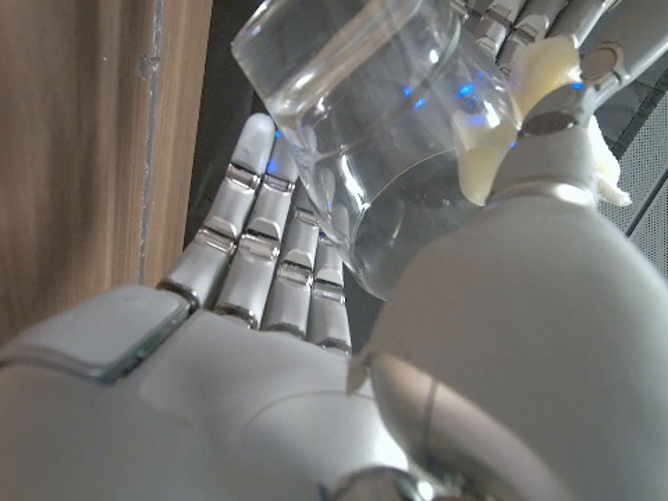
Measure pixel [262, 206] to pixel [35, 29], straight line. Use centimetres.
10.0

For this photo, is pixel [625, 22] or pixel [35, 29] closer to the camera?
pixel [35, 29]

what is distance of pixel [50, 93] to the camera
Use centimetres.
12.1

